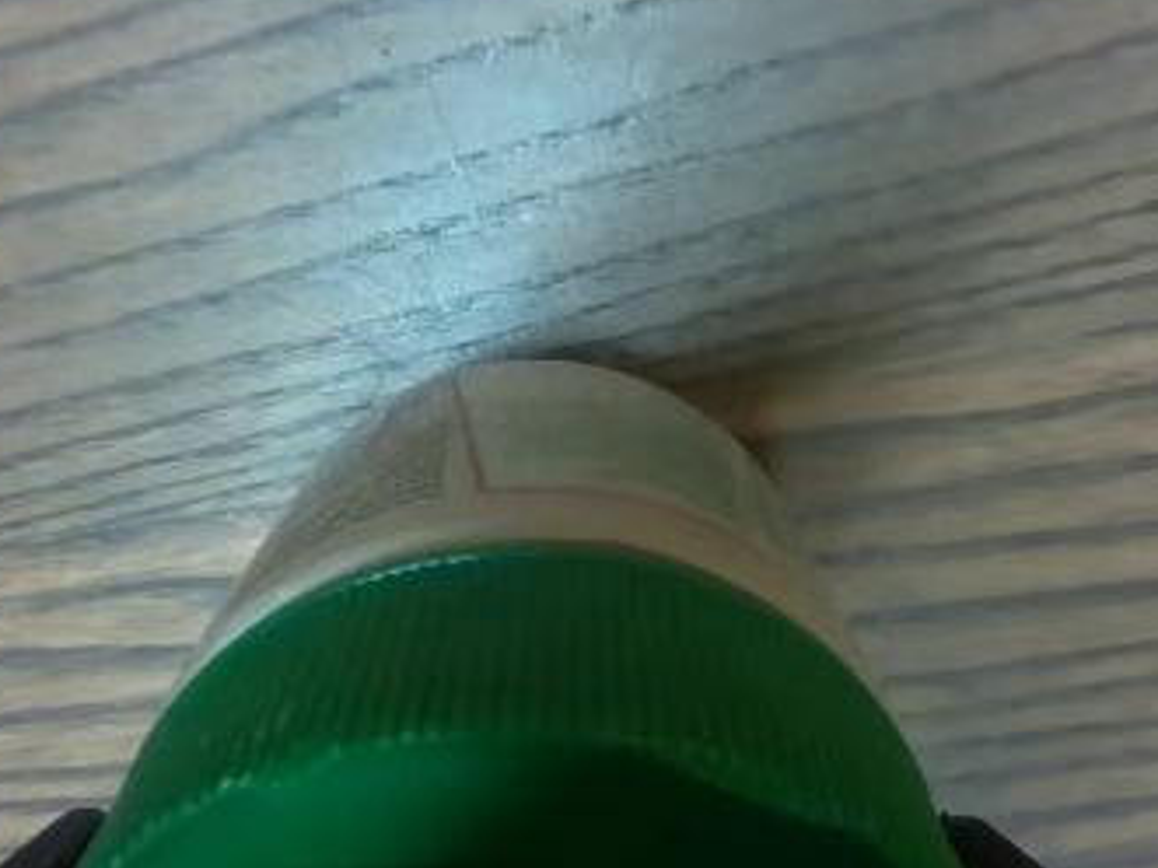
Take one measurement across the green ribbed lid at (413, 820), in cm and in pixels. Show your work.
Physical span ~ 5.2 cm
Edge pixels: (110, 820), (935, 820)
Span in pixels = 935 - 110 = 825 px
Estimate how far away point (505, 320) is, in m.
0.15
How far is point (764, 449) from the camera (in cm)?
15.0
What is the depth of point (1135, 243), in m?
0.14
